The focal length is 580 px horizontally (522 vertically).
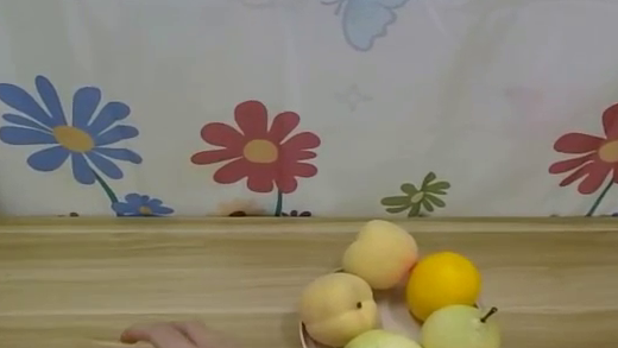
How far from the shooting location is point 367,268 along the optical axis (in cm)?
61.2

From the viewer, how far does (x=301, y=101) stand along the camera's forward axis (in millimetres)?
636

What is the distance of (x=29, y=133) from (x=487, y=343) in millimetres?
549

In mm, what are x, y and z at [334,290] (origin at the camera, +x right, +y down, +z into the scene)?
(26, 129, 572)

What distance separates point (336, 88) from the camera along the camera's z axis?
62.0 cm

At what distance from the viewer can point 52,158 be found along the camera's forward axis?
70.6cm

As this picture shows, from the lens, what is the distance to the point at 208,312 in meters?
0.65

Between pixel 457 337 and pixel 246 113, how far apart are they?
1.123 ft

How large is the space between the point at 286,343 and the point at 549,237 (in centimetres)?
37.0

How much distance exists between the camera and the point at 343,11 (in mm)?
554

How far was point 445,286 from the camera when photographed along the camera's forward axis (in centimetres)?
59.1

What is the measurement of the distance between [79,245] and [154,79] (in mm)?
263

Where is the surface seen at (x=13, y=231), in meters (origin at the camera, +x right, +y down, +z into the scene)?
(-0.372, 0.082, 0.759)

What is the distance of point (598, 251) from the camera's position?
0.70 metres

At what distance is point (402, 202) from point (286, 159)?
16.5 cm

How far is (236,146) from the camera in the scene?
2.256 feet

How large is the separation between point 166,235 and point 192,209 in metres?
0.05

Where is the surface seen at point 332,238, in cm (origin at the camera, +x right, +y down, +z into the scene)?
(3.1, 9.3, 74.8)
